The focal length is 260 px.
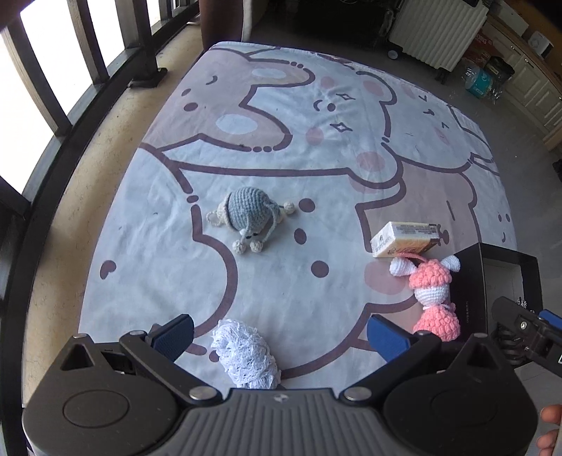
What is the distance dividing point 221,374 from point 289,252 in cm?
15.8

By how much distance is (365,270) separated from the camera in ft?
1.02

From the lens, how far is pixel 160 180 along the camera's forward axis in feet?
1.05

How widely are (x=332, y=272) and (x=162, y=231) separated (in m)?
0.21

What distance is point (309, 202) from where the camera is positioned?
0.33 meters

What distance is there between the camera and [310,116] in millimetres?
383

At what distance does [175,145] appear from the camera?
1.122 feet

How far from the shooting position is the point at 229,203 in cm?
27.3

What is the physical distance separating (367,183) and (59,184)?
1.489 ft

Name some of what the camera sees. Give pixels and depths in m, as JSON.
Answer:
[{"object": "cream packet", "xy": [405, 239], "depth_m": 0.271}, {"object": "cartoon-bear blanket", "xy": [316, 116], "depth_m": 0.385}, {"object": "black box", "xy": [469, 280], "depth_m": 0.282}, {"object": "grey-blue crocheted toy", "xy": [247, 219], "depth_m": 0.263}]

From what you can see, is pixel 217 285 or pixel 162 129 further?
pixel 162 129

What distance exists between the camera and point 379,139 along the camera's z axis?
0.39 metres

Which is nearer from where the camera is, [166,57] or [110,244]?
[110,244]

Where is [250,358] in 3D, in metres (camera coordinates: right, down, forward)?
(-0.027, 0.093, 0.227)

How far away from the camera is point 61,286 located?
30.3 centimetres

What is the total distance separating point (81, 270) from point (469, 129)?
2.849 ft

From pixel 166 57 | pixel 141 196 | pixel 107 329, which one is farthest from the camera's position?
pixel 166 57

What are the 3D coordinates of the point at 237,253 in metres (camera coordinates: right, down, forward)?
(-0.048, -0.004, 0.292)
